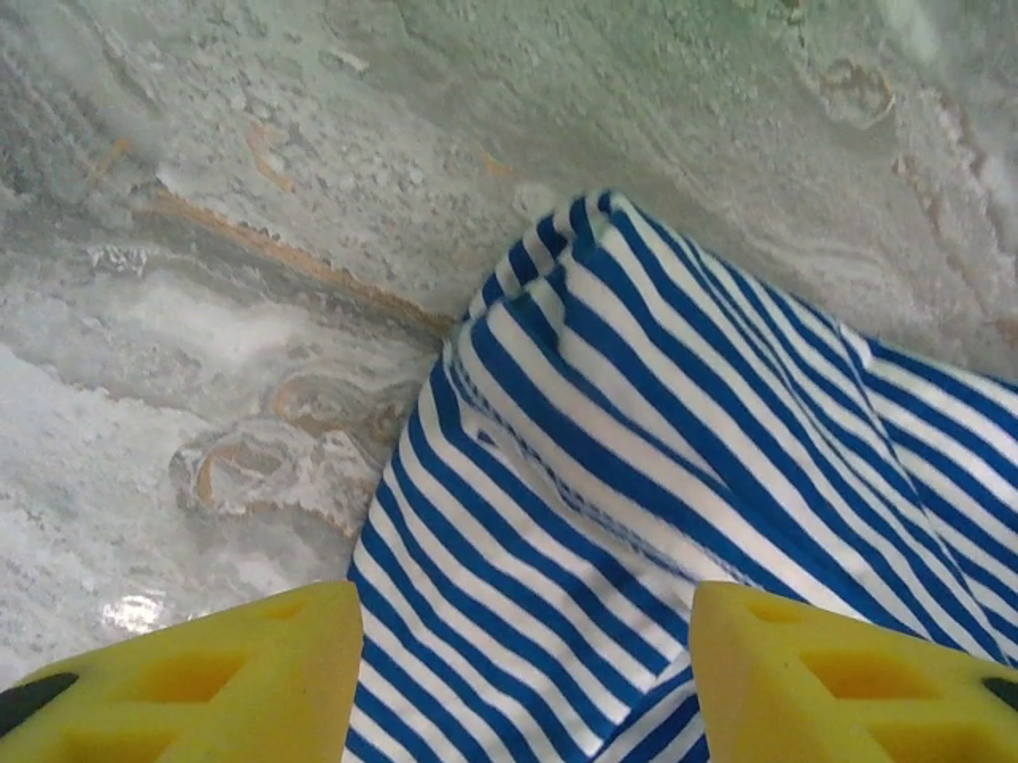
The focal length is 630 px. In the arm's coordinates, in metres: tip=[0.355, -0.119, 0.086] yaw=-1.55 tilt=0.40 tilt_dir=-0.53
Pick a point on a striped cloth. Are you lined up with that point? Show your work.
Striped cloth: at (560, 571)
Going straight down, the gripper lands at: (474, 508)
Gap right in the image ≈ 0.021 m
Gap up in the image ≈ -0.015 m
Image right, in the arm's axes = (cos(yaw), sin(yaw)) = (cos(-1.55), sin(-1.55)) = (0.021, -1.000)
Image up, in the arm's axes = (-sin(yaw), cos(yaw)) = (1.000, 0.021)
Move = gap right × image right + gap up × image up = 0.021 × (0.021, -1.000) + (-0.015) × (1.000, 0.021) = (-0.015, -0.021) m
Target = tip + move = (0.355, -0.119) + (-0.015, -0.021) = (0.340, -0.140) m
Length of the move = √((-0.015)² + (-0.021)²) = 0.026 m
Lined up (within 0.02 m)? 0.026 ≥ 0.02, so no
